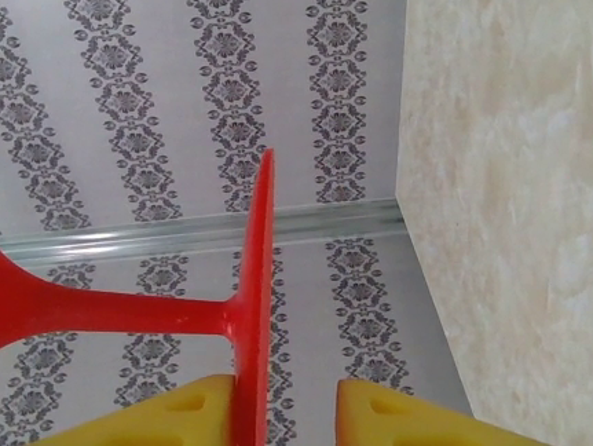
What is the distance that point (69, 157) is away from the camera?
0.714m

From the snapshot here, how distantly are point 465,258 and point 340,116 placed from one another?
0.977 feet

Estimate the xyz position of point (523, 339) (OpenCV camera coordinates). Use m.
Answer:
(0.154, 0.079, 0.373)

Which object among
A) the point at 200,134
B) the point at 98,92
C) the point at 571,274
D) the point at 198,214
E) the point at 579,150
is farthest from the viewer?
the point at 198,214

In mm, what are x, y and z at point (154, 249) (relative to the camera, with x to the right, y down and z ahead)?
(-208, 39, 791)

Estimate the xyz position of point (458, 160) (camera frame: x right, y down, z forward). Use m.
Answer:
(0.138, -0.054, 0.463)

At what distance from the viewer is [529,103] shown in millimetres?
323

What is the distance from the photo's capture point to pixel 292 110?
69.3 centimetres

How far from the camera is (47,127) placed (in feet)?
2.235

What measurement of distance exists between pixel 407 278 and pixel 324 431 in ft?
0.790

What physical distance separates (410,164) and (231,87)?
238 mm

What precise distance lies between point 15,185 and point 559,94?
2.273ft

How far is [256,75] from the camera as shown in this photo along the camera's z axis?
65.7 cm

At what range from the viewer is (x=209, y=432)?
0.232 ft

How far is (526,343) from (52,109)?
59.2 cm

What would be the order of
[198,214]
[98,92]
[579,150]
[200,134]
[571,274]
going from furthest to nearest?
[198,214] → [200,134] → [98,92] → [571,274] → [579,150]

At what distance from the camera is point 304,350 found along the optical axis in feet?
2.157

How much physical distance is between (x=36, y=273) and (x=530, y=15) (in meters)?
0.716

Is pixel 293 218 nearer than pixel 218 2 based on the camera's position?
No

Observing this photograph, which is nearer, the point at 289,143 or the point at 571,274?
the point at 571,274

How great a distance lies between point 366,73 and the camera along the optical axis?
665 millimetres

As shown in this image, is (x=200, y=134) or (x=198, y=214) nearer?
(x=200, y=134)

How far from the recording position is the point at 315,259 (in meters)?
0.767
